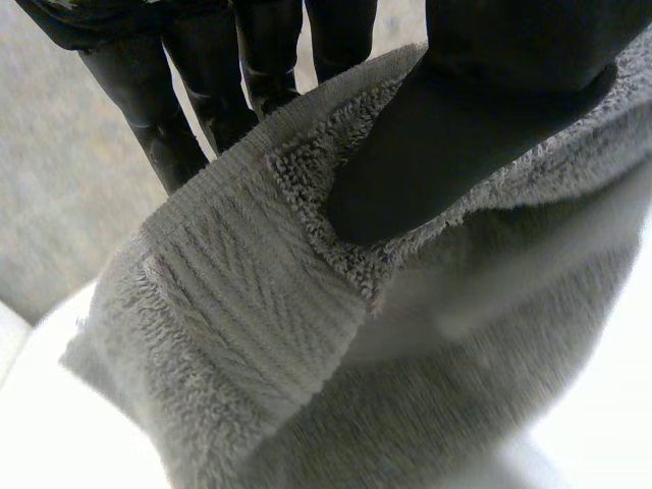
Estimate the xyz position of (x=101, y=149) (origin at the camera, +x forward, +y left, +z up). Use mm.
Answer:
(593, 337, 147)

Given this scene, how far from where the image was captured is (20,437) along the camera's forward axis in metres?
0.34

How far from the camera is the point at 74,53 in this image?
1.791 feet

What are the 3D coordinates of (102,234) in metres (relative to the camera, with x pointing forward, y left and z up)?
(0.629, 0.355, 0.021)

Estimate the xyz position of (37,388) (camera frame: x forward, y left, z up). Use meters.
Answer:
(0.410, 0.300, -0.146)

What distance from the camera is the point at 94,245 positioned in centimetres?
62.9

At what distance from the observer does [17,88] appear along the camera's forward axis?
533mm

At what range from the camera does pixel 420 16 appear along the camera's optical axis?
72.6 centimetres

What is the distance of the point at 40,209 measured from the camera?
0.59 m

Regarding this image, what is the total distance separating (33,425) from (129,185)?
1.249 ft

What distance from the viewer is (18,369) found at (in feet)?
1.59

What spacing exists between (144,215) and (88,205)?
3.15 inches

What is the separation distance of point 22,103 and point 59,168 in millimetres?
93

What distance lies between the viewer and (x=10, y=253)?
0.59 m

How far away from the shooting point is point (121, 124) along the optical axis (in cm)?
59.4
